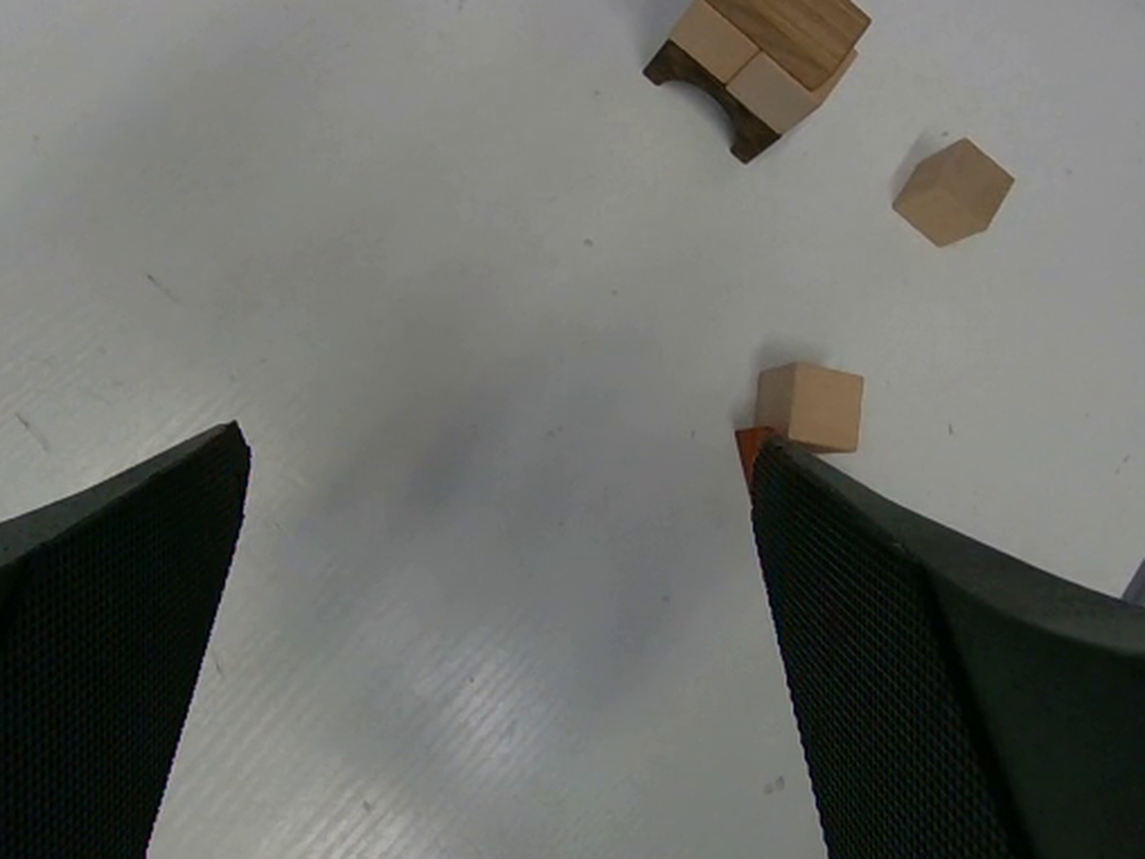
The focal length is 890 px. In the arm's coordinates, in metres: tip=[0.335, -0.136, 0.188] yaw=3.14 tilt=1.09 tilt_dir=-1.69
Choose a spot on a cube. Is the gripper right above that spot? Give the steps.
Cube: pixel (810, 404)
Where the gripper would land: (411, 484)
Gap right in the picture ≈ 0.147 m
Gap up in the picture ≈ 0.031 m
Picture right, in the arm's axes = (cos(yaw), sin(yaw)) = (cos(3.14), sin(3.14)) = (-1.000, 0.002)
Picture up, in the arm's axes = (-sin(yaw), cos(yaw)) = (-0.002, -1.000)
Move = gap right · picture right + gap up · picture up = 0.147 · (-1.000, 0.002) + 0.031 · (-0.002, -1.000) = (-0.147, -0.031) m
Target = tip + move = (0.335, -0.136) + (-0.147, -0.031) = (0.188, -0.167) m
Length of the move = √((-0.147)² + (-0.031)²) = 0.150 m
Lined up (within 0.02 m)? 0.150 ≥ 0.02, so no
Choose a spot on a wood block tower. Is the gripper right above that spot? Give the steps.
Wood block tower: pixel (765, 39)
Where the gripper would land: (411, 484)
Gap right in the picture ≈ 0.115 m
Gap up in the picture ≈ 0.156 m
Picture right, in the arm's axes = (cos(yaw), sin(yaw)) = (cos(3.14), sin(3.14)) = (-1.000, 0.002)
Picture up, in the arm's axes = (-sin(yaw), cos(yaw)) = (-0.002, -1.000)
Move = gap right · picture right + gap up · picture up = 0.115 · (-1.000, 0.002) + 0.156 · (-0.002, -1.000) = (-0.115, -0.156) m
Target = tip + move = (0.335, -0.136) + (-0.115, -0.156) = (0.220, -0.292) m
Length of the move = √((-0.115)² + (-0.156)²) = 0.194 m
Lined up (within 0.02 m)? 0.194 ≥ 0.02, so no
